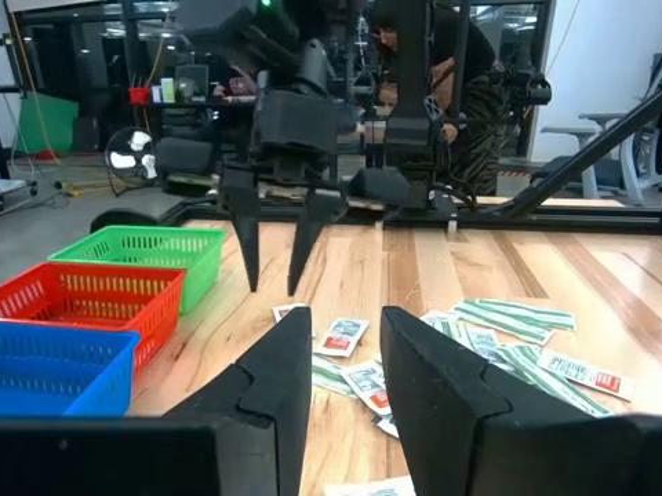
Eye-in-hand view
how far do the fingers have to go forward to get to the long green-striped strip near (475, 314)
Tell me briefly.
Something like 0.290 metres.
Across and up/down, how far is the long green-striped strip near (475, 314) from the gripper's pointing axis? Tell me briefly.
Go 0.151 metres right and 0.149 metres down.
